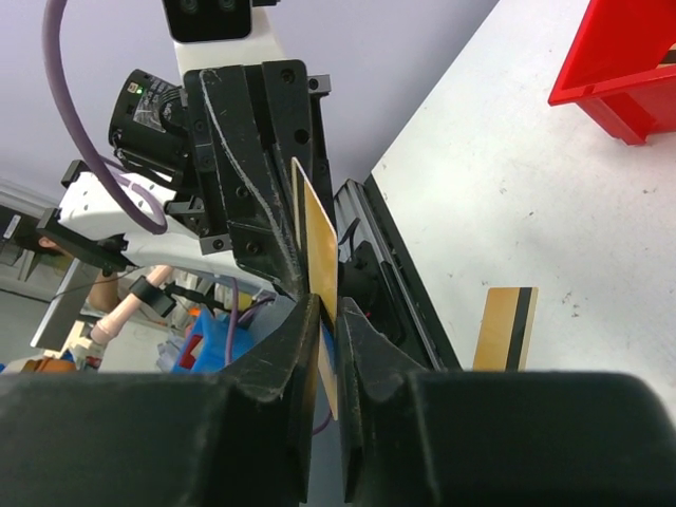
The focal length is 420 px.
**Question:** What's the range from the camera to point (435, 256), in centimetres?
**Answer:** 49.6

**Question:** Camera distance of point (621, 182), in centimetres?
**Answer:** 33.5

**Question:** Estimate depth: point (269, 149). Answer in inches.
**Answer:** 7.9

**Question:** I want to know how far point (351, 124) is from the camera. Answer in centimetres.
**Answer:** 72.8

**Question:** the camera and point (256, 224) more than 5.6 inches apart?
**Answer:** Yep

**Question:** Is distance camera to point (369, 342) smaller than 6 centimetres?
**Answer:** Nope

